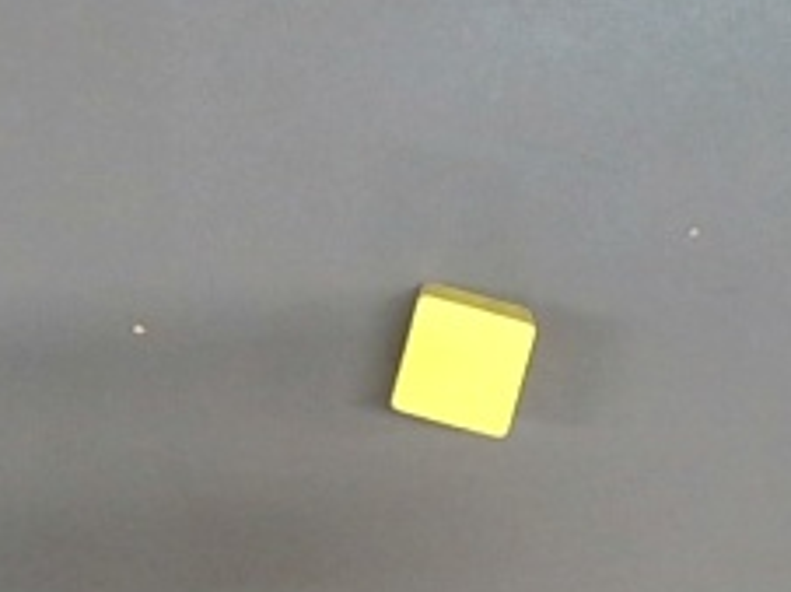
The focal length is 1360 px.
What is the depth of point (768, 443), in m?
0.607
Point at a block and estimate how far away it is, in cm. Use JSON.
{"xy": [463, 366], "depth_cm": 56.0}
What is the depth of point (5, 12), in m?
0.586
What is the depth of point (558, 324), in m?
0.602
